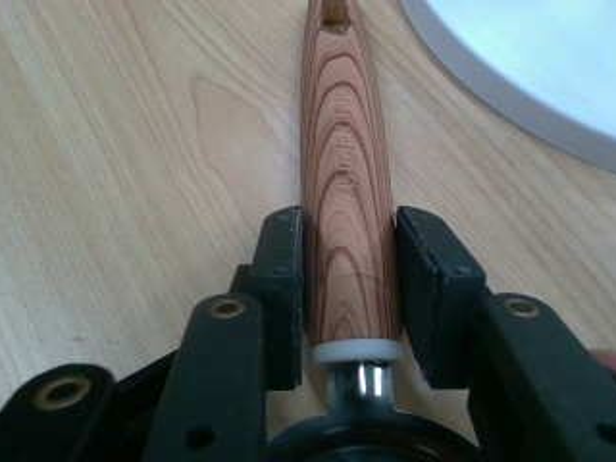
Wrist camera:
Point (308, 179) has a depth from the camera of 10 centimetres.
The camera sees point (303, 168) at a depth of 10 centimetres.
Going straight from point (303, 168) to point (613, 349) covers 9 centimetres.
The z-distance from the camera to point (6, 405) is 6 centimetres.
